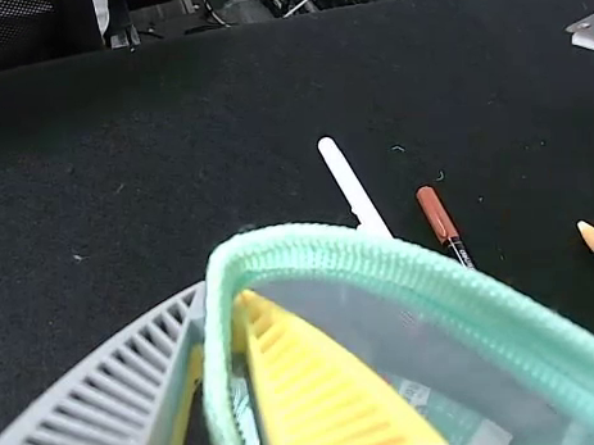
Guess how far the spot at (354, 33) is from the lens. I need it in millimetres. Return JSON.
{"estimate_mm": 398}

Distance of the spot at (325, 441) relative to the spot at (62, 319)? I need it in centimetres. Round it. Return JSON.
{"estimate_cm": 24}

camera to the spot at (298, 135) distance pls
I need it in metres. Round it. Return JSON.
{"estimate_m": 0.35}

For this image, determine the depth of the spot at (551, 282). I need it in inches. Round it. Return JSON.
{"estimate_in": 12}

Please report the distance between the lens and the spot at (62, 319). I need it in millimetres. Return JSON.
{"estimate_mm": 293}

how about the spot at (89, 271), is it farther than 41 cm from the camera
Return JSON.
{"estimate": false}

